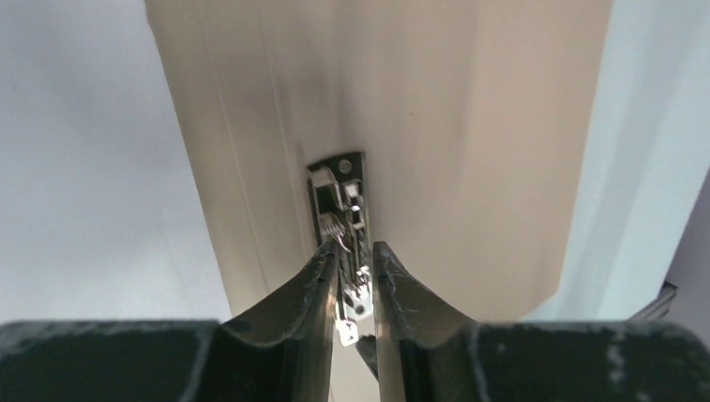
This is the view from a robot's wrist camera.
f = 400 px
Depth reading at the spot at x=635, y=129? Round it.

34 centimeters

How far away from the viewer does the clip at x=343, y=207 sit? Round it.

18 centimeters

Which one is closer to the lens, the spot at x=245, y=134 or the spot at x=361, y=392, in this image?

the spot at x=245, y=134

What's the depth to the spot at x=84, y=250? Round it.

14 centimeters

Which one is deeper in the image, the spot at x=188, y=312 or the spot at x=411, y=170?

the spot at x=411, y=170

